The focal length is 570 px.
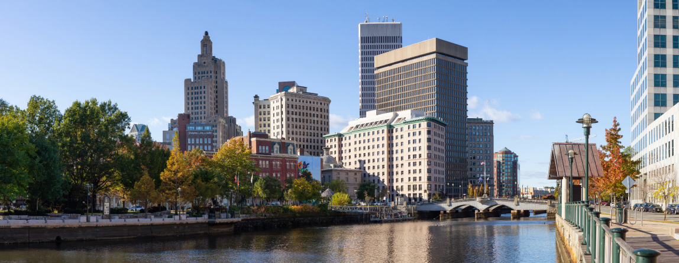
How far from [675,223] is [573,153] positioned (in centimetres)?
1132

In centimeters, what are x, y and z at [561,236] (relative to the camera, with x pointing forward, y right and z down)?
(5281, 2050, 972)

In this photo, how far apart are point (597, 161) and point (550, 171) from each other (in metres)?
9.63

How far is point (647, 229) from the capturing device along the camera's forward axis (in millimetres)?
32375

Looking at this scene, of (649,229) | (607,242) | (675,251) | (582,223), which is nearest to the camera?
(607,242)

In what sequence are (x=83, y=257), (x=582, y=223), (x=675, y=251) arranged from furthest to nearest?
(x=83, y=257) → (x=582, y=223) → (x=675, y=251)

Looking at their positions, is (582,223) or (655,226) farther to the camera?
(655,226)

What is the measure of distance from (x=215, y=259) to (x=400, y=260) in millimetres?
16404

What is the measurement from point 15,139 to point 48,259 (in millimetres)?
20833

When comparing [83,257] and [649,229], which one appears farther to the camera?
[83,257]

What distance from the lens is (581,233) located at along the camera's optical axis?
2670cm

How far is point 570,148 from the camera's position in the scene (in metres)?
54.8

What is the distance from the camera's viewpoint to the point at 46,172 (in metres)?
70.9

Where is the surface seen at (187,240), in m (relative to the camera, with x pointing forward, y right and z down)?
(69.25, -18.43, 13.24)

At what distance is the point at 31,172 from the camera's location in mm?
68125

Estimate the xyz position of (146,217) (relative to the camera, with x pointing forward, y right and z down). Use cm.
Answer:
(7525, -2540, 1128)

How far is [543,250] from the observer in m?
57.5

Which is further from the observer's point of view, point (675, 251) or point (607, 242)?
point (675, 251)

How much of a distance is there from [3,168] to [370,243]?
134 ft

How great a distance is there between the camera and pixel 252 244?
65.9 metres

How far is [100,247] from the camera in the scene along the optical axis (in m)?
60.2

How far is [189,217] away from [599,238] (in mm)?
70214

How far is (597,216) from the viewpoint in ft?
65.3
